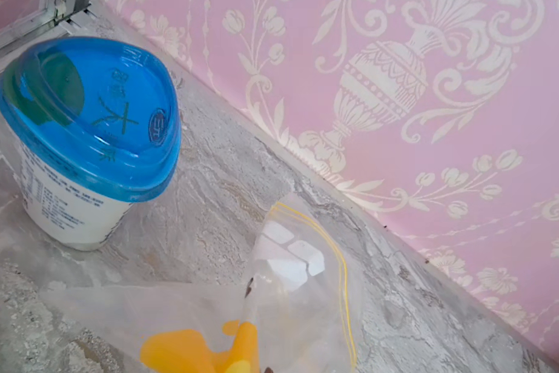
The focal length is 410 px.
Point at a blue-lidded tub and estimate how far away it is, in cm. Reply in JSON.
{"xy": [88, 106], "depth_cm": 22.7}
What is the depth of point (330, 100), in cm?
44.7
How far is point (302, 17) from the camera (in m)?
0.403
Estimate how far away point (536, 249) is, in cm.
48.1
